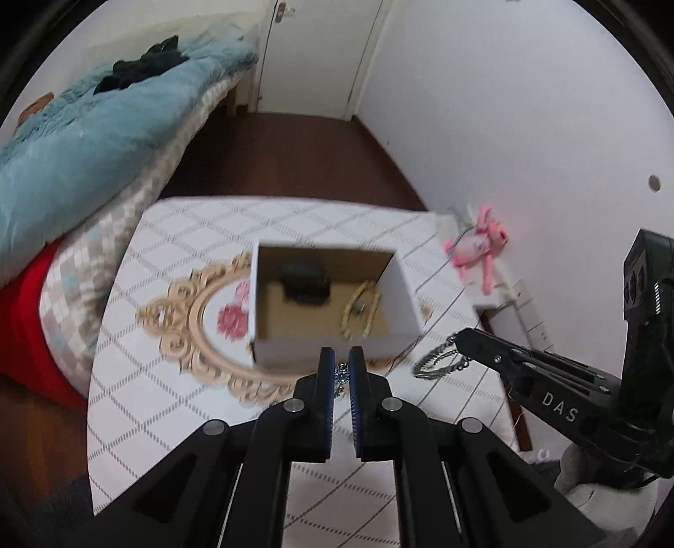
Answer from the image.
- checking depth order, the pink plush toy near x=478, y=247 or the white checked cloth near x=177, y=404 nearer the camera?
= white checked cloth
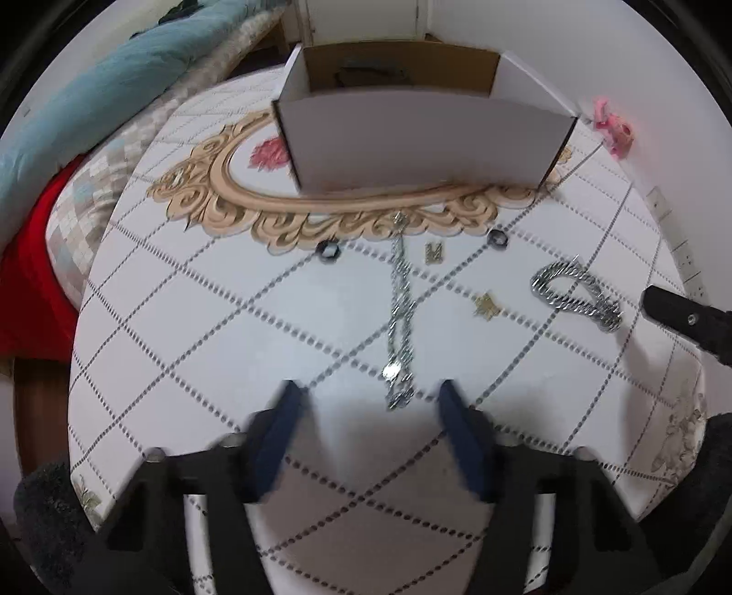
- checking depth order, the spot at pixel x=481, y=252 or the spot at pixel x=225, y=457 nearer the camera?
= spot at pixel x=225, y=457
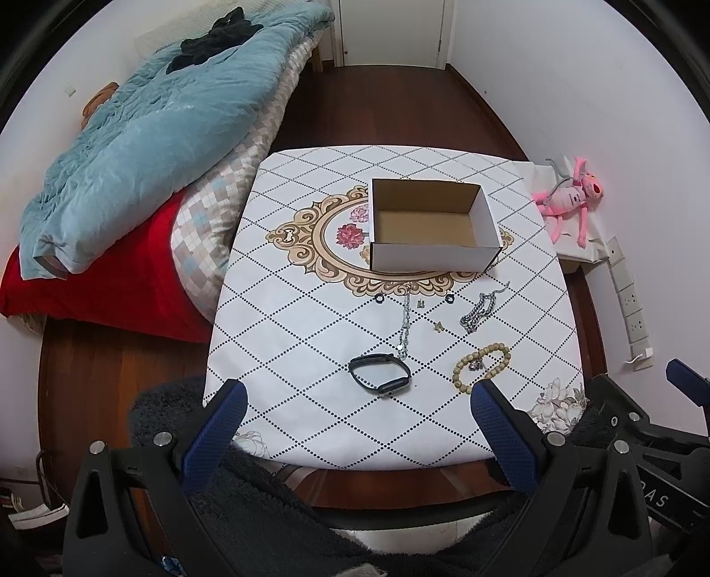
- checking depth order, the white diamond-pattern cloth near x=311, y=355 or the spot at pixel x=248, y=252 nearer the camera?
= white diamond-pattern cloth near x=311, y=355
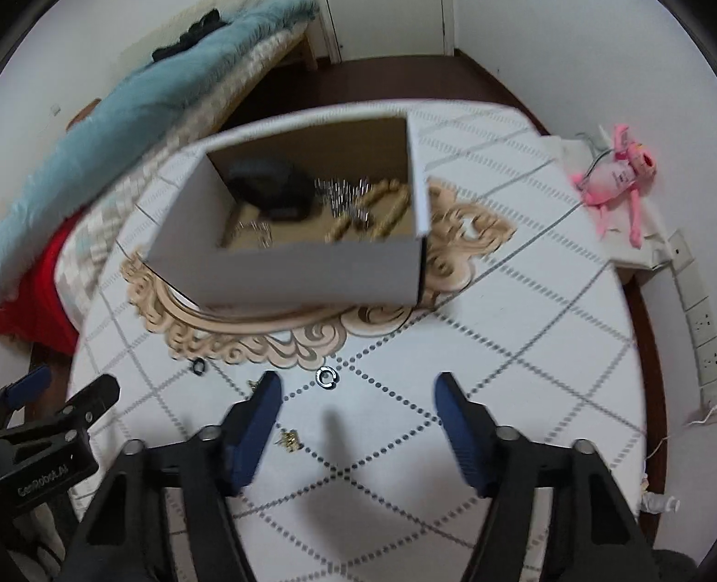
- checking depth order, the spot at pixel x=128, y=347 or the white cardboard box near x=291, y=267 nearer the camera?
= white cardboard box near x=291, y=267
